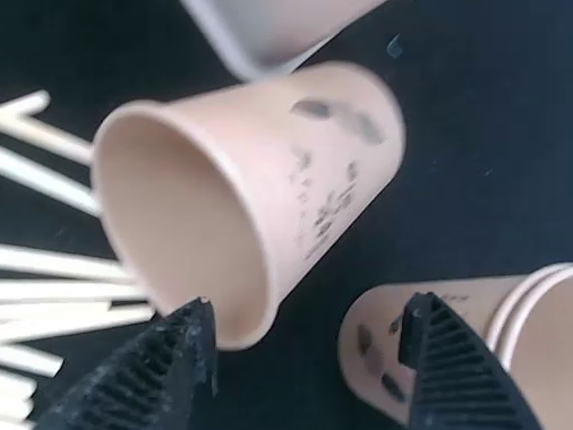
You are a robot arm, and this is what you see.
> delta depth point [383, 212] vs point [92, 109]? A rough figure will do.
7 centimetres
